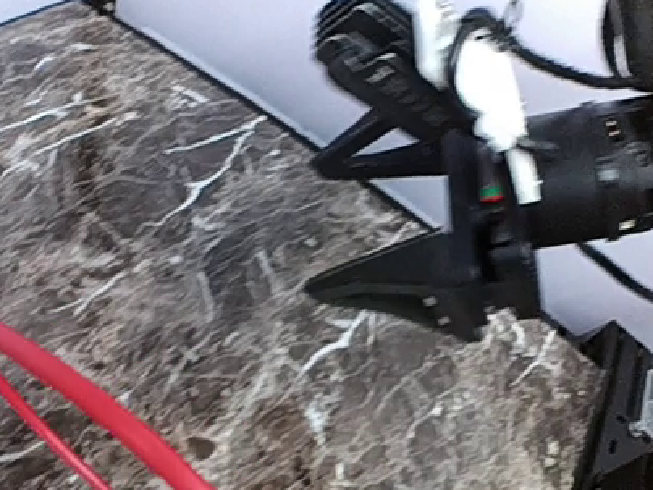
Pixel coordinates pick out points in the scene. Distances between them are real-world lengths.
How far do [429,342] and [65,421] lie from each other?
0.269m

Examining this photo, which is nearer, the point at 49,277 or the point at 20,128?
the point at 49,277

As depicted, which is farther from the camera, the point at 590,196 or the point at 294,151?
the point at 294,151

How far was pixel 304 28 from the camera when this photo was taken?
543 mm

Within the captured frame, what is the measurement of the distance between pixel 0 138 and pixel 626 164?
1.456 ft

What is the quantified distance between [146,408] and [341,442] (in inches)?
4.95

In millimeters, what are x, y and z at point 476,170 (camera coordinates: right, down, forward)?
(56, -29, 205)

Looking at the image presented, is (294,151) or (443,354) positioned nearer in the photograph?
(443,354)

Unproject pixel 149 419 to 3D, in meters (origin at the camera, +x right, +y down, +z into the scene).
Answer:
(-0.105, 0.102, 0.306)

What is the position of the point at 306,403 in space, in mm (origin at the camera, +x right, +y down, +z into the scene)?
(-13, 103, 350)

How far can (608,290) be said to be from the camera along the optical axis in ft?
1.695

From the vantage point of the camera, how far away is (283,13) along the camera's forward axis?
1.797 feet

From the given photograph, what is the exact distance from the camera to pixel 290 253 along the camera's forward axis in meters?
0.430

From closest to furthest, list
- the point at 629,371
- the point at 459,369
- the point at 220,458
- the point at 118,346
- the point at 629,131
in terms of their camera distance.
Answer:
the point at 629,131 < the point at 220,458 < the point at 118,346 < the point at 459,369 < the point at 629,371

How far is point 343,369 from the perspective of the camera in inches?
14.88

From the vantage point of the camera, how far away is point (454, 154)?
21.0cm

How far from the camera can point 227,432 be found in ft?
1.042

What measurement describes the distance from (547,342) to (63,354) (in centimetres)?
39.6

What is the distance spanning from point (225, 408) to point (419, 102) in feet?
0.767

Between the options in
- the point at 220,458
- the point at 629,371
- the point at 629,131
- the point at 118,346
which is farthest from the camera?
the point at 629,371

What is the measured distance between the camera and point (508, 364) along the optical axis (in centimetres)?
43.5

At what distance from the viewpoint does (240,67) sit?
60.8 centimetres

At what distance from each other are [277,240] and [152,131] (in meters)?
0.153
